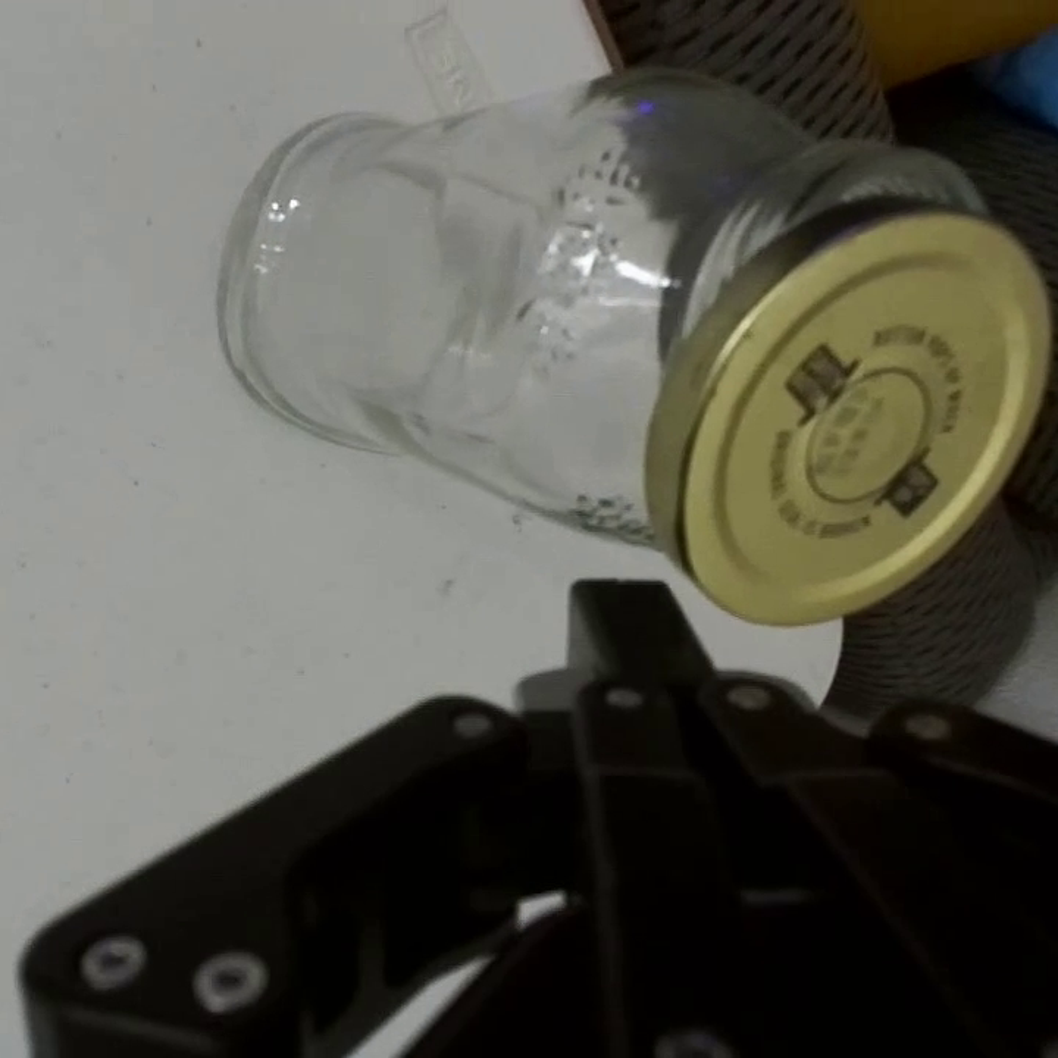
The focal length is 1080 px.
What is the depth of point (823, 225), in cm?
14.7
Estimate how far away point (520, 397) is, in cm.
18.1
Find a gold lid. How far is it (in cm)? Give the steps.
Location: (848, 416)
Edge pixels: (701, 587), (999, 225)
Span in the image = √((999 - 701)² + (587 - 225)²) = 469 px
Real span ≈ 6.6 cm
Depth = focal length · real span / span in the image = 1080 · 6.6 / 469 = 15.2 cm
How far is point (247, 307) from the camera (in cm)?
27.7
